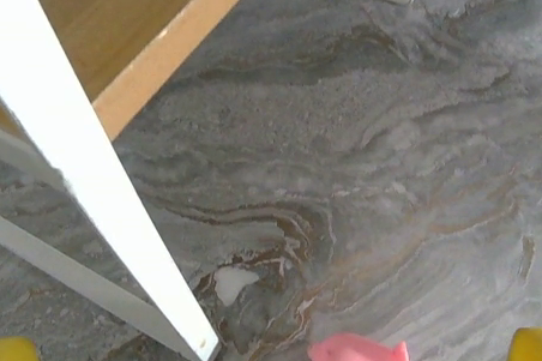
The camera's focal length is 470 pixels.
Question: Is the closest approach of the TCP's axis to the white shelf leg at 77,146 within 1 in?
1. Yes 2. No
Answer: 2.

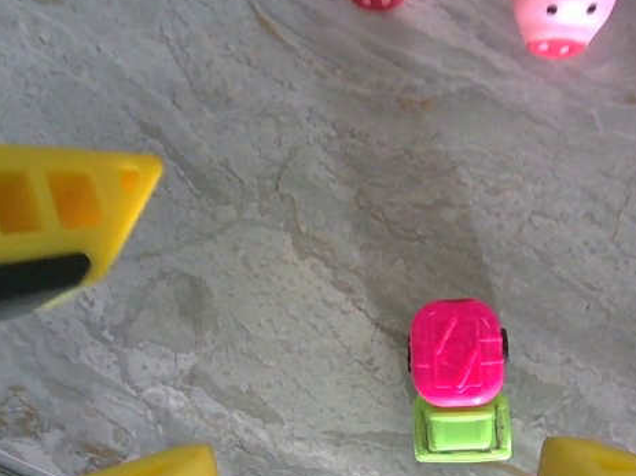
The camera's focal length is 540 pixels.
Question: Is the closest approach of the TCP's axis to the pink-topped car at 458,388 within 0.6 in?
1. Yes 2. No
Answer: 2.

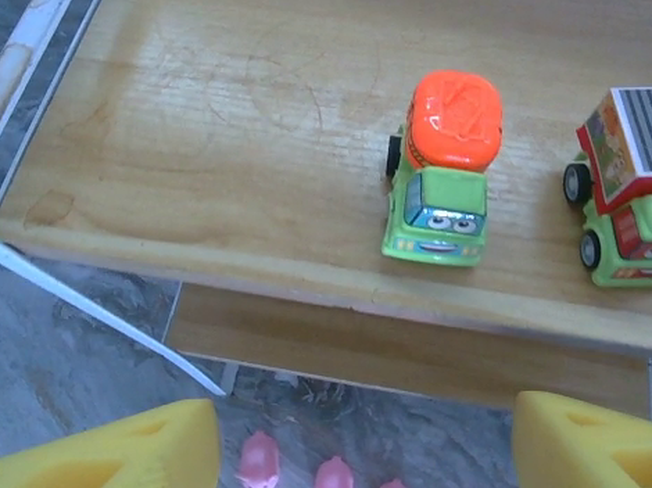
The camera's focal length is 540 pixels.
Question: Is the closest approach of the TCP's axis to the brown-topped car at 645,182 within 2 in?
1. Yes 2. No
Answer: 2.

